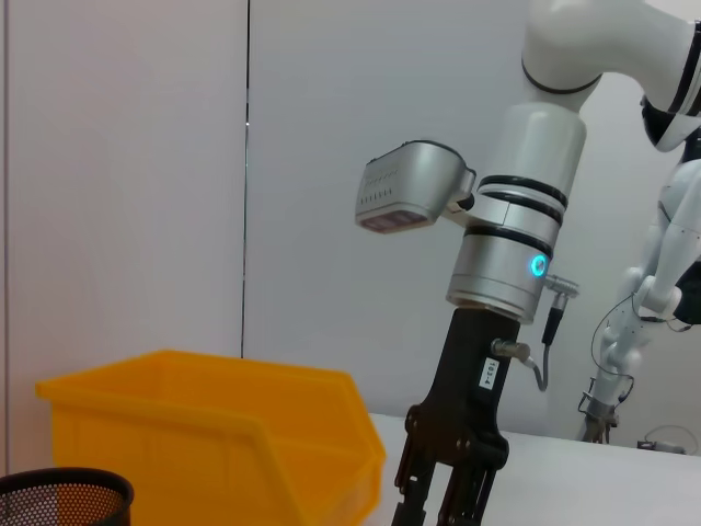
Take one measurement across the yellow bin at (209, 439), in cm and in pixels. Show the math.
True size ≈ 23.8 cm
Opposite edges: (52, 438), (379, 438)
Size in pixels = 379 − 52 = 327 px
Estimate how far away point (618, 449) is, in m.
0.733
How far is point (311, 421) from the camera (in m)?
0.531
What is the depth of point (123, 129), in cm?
64.5
